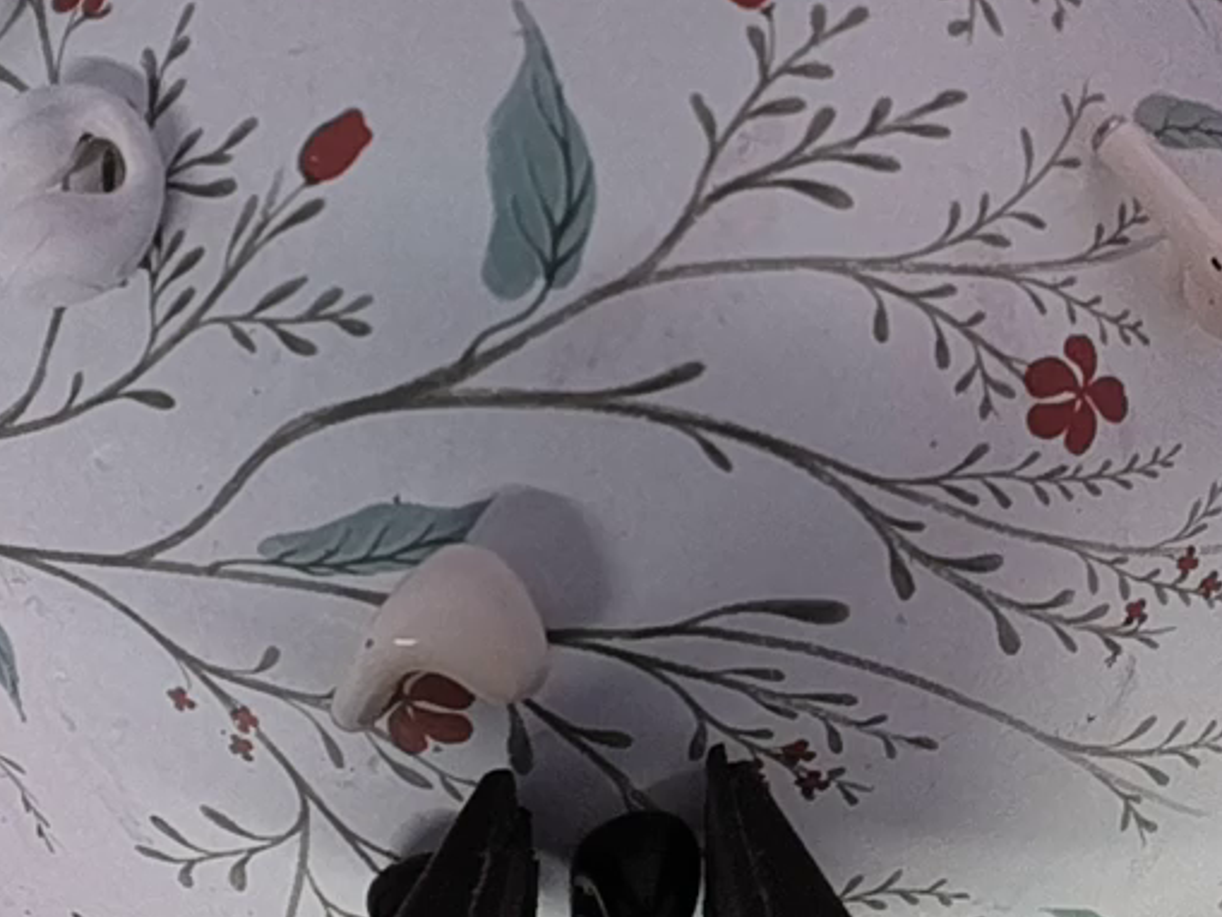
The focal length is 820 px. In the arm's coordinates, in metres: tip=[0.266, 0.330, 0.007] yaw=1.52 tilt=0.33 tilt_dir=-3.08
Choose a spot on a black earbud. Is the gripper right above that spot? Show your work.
Black earbud: at (637, 865)
Going straight down, the gripper lands at: (616, 800)
Error right in the picture: about 0.002 m
Error up in the picture: about -0.004 m
Picture right, in the arm's axes = (cos(yaw), sin(yaw)) = (cos(1.52), sin(1.52)) = (0.051, 0.999)
Picture up, in the arm's axes = (-sin(yaw), cos(yaw)) = (-0.999, 0.051)
Move = error right * picture right + error up * picture up = 0.002 * (0.051, 0.999) + (-0.004) * (-0.999, 0.051) = (0.004, 0.002) m
New position = tip + move = (0.266, 0.330) + (0.004, 0.002) = (0.270, 0.332) m
Distance to move = sqrt(0.004^2 + 0.002^2) = 0.004 m
Lined up (within 0.02 m)? 0.004 < 0.02, so yes
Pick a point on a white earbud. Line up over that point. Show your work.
White earbud: at (462, 620)
Going straight down, the gripper lands at: (616, 800)
Error right in the picture: about -0.016 m
Error up in the picture: about 0.030 m
Picture right, in the arm's axes = (cos(yaw), sin(yaw)) = (cos(1.52), sin(1.52)) = (0.051, 0.999)
Picture up, in the arm's axes = (-sin(yaw), cos(yaw)) = (-0.999, 0.051)
Move = error right * picture right + error up * picture up = -0.016 * (0.051, 0.999) + 0.030 * (-0.999, 0.051) = (-0.031, -0.014) m
New position = tip + move = (0.266, 0.330) + (-0.031, -0.014) = (0.235, 0.316) m
Distance to move = sqrt((-0.031)^2 + (-0.014)^2) = 0.034 m
Lined up to begin with (within 0.02 m)? 0.034 >= 0.02, so no
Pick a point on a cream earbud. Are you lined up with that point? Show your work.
Cream earbud: at (78, 241)
Going straight down, the gripper lands at: (616, 800)
Error right in the picture: about -0.057 m
Error up in the picture: about 0.071 m
Picture right, in the arm's axes = (cos(yaw), sin(yaw)) = (cos(1.52), sin(1.52)) = (0.051, 0.999)
Picture up, in the arm's axes = (-sin(yaw), cos(yaw)) = (-0.999, 0.051)
Move = error right * picture right + error up * picture up = -0.057 * (0.051, 0.999) + 0.071 * (-0.999, 0.051) = (-0.074, -0.053) m
New position = tip + move = (0.266, 0.330) + (-0.074, -0.053) = (0.192, 0.277) m
Distance to move = sqrt((-0.074)^2 + (-0.053)^2) = 0.091 m
Lined up (within 0.02 m)? 0.091 >= 0.02, so no
